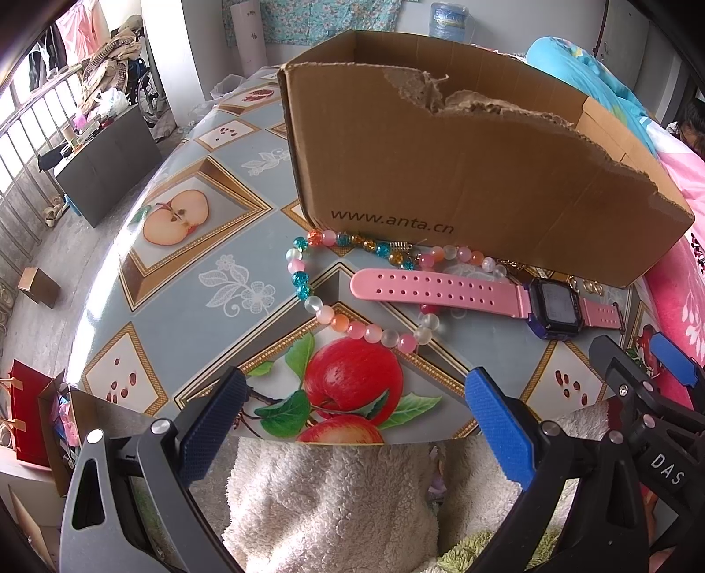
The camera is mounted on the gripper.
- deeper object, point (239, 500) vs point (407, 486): Point (407, 486).
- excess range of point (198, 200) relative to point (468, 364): 0.062 m.
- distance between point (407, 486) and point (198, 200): 0.283 m.
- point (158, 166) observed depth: 1.071 m.
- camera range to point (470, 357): 0.141 m.
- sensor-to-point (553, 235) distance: 0.138 m.
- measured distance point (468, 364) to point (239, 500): 0.165 m.
